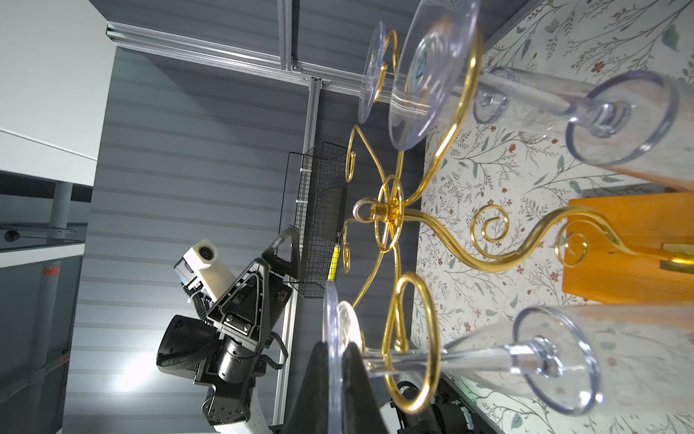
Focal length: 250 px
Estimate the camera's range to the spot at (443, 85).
9.3 cm, roughly.
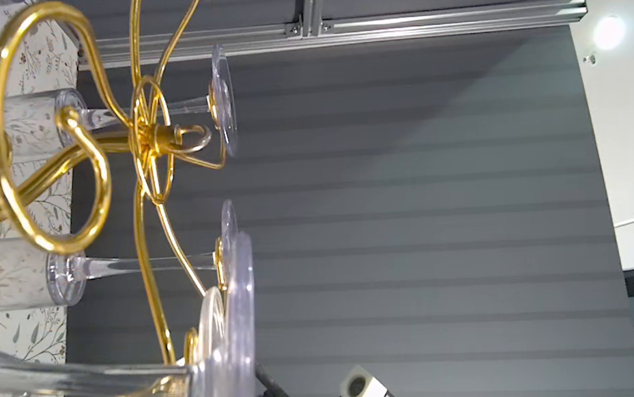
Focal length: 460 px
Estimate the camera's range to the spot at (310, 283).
81.7 cm, roughly.
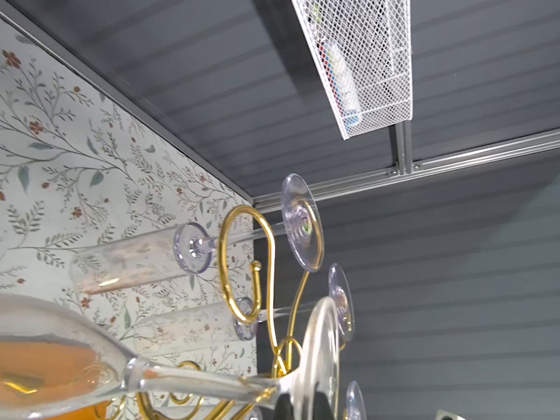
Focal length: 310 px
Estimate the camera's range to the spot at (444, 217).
78.9 cm, roughly.
